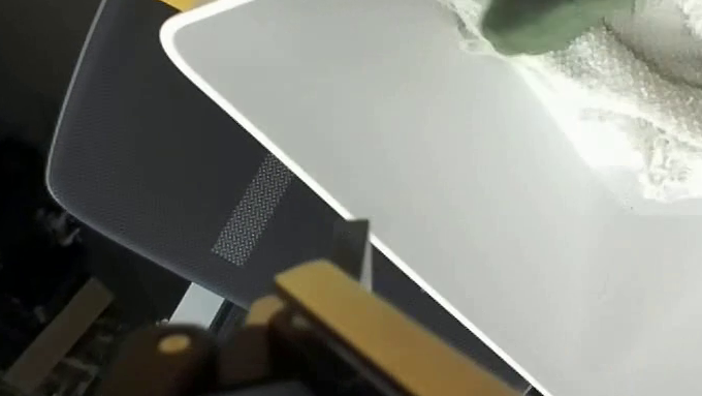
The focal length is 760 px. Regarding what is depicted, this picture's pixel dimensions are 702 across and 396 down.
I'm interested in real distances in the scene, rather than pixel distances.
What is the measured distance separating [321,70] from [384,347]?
0.972 feet

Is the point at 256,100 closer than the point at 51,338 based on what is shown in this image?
Yes

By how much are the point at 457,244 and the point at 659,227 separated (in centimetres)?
19.0

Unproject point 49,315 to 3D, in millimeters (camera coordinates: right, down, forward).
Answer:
(-1606, 622, 4290)

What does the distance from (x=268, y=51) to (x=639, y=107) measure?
0.599ft

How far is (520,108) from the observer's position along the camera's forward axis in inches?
18.95

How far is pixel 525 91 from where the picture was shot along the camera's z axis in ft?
1.585

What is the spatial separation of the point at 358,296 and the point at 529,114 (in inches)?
15.62

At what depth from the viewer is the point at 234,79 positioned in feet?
1.146

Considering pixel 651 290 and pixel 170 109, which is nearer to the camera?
pixel 651 290

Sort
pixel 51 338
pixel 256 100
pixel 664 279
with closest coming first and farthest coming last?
pixel 256 100 → pixel 664 279 → pixel 51 338

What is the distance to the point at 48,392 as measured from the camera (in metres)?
4.394

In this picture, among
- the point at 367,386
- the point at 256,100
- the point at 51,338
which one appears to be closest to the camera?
the point at 367,386

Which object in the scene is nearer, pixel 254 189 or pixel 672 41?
pixel 672 41

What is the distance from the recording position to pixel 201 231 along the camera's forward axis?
765mm

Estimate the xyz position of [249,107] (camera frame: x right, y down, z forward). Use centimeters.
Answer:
(-4.7, -4.3, 35.5)

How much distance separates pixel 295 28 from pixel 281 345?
0.280m

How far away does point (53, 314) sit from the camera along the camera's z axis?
428.7cm

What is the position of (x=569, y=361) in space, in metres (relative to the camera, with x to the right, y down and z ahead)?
(0.145, 0.108, 0.499)

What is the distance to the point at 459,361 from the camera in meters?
0.096

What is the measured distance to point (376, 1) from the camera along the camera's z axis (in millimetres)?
403

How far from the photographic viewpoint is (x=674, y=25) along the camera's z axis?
13.90 inches
